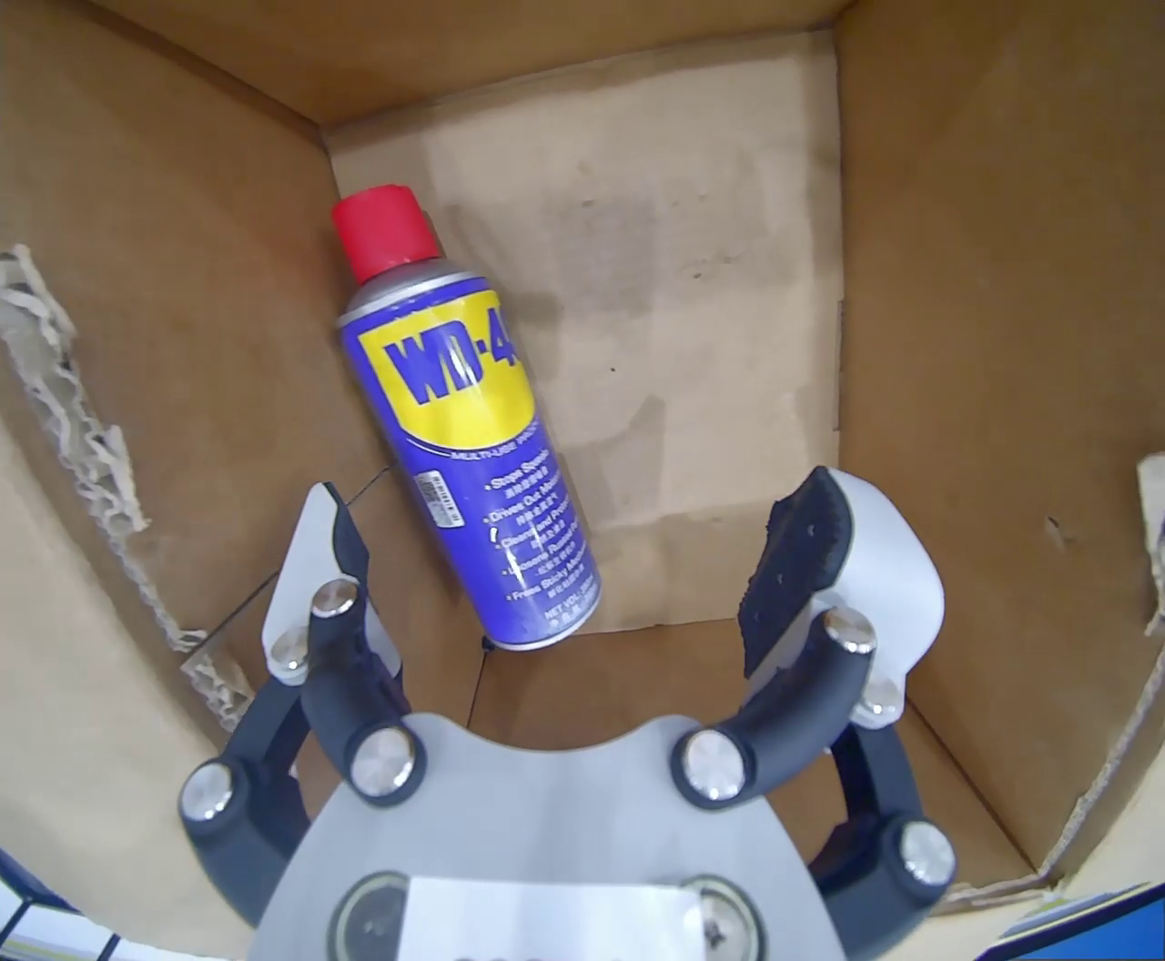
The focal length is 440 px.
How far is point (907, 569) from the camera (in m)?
0.071
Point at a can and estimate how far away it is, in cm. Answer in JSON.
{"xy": [426, 341], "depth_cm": 14.9}
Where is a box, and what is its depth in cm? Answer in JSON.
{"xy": [766, 241], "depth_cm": 18.9}
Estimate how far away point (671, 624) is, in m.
0.271
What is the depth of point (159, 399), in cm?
9.4
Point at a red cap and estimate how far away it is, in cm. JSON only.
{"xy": [382, 225], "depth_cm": 15.2}
